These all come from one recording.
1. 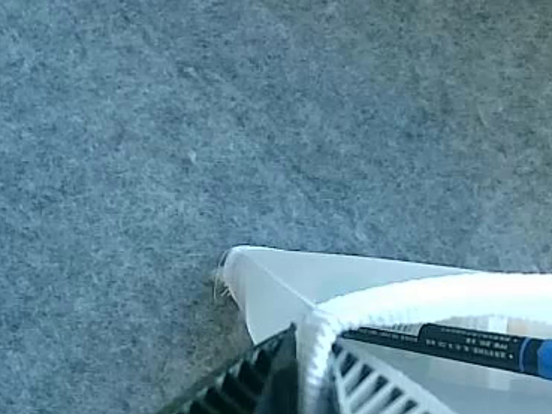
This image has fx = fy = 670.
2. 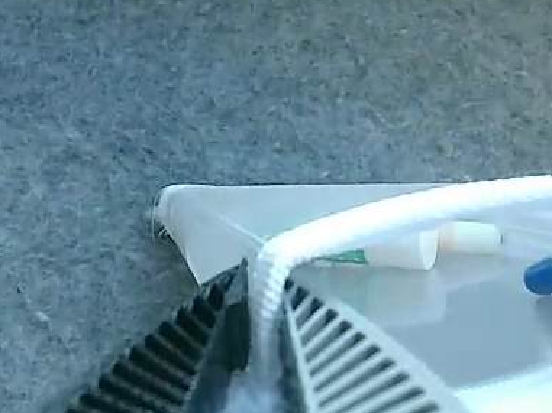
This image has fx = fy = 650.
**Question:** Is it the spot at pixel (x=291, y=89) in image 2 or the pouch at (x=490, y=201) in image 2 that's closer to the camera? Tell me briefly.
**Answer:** The pouch at (x=490, y=201) in image 2.

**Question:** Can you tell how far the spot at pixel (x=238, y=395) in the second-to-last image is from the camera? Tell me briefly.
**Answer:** Estimated at 11.7 centimeters.

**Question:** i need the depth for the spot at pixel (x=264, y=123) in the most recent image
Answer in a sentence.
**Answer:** The camera is 34.2 centimeters from the spot at pixel (x=264, y=123) in the most recent image.

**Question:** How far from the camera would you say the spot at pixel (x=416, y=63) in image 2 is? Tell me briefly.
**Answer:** It's about 36.7 centimeters away.

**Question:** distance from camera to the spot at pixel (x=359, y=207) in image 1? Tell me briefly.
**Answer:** The depth is 34.1 centimeters.

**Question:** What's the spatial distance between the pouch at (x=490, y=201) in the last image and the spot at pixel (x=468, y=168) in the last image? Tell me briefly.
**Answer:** That's roughly 22.5 centimeters.

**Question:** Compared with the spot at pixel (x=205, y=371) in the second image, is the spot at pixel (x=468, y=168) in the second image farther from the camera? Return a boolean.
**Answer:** True

